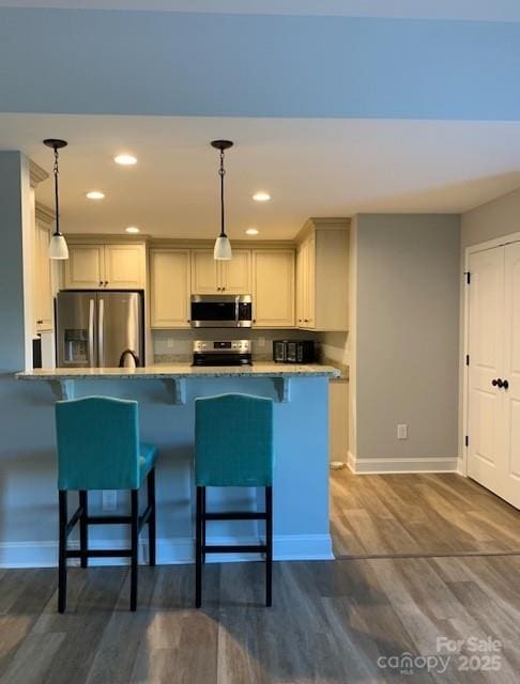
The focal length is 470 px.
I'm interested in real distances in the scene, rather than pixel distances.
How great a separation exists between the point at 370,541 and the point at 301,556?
519mm

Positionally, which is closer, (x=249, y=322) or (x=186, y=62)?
(x=186, y=62)

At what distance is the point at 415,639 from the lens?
207cm

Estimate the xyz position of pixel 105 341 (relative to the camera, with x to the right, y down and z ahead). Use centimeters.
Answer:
(-162, -1, 496)

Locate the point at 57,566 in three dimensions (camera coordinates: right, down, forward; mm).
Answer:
(-1154, 1282, 2695)

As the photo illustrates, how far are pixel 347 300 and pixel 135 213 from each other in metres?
2.10

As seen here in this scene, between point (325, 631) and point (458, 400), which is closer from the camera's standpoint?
point (325, 631)

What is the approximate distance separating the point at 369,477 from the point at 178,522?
6.90ft

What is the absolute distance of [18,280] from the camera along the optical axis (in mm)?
2660

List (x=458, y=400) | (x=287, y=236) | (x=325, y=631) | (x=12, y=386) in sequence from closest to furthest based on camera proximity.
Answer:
(x=325, y=631), (x=12, y=386), (x=458, y=400), (x=287, y=236)

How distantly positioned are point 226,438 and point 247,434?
0.35ft

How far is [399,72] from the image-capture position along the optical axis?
2.26 m

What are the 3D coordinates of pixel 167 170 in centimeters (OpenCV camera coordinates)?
(-58, -107, 296)

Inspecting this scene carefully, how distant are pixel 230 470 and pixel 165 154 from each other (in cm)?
177

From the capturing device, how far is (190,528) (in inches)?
108

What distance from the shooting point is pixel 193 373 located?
101 inches

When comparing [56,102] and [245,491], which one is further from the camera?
[245,491]

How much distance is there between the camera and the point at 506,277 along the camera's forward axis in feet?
11.9

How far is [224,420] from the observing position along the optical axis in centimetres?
234

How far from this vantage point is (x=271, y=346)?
19.5 ft

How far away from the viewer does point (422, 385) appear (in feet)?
14.2

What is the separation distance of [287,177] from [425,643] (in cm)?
271

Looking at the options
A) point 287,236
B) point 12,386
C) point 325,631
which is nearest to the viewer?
point 325,631
